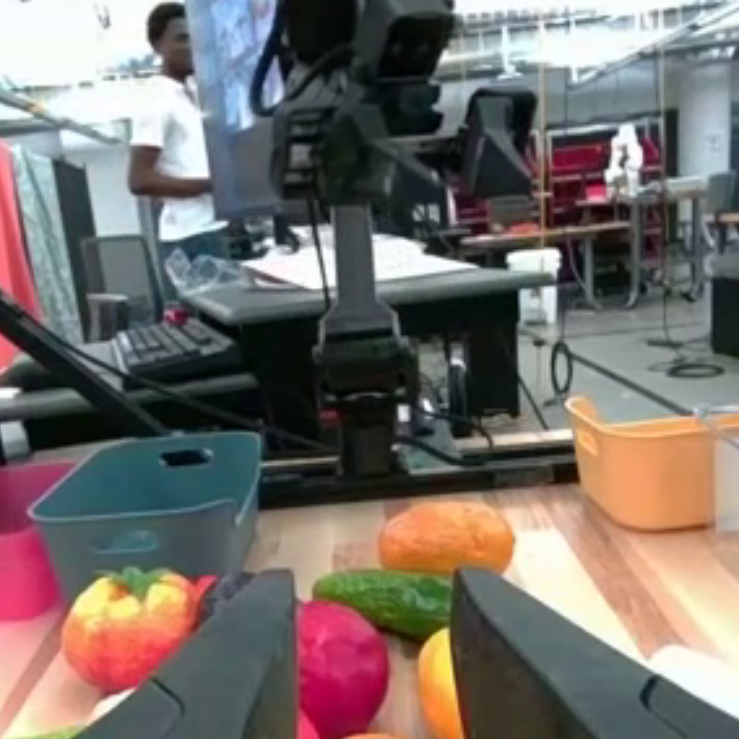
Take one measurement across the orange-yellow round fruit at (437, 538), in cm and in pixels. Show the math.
Real size ≈ 8.6 cm
Endpoints: (381, 538), (513, 538)
Apparent size = 513 - 381 = 132 px
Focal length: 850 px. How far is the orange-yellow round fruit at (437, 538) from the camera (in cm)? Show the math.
Distance = focal length × real size / apparent size = 850 × 8.6 / 132 = 55.4 cm
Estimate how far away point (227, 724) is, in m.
0.066
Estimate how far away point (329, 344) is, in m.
0.733
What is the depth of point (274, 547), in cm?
68.6
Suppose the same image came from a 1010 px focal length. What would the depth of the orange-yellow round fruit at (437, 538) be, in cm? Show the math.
Distance = focal length × real size / apparent size = 1010 × 8.6 / 132 = 65.8 cm
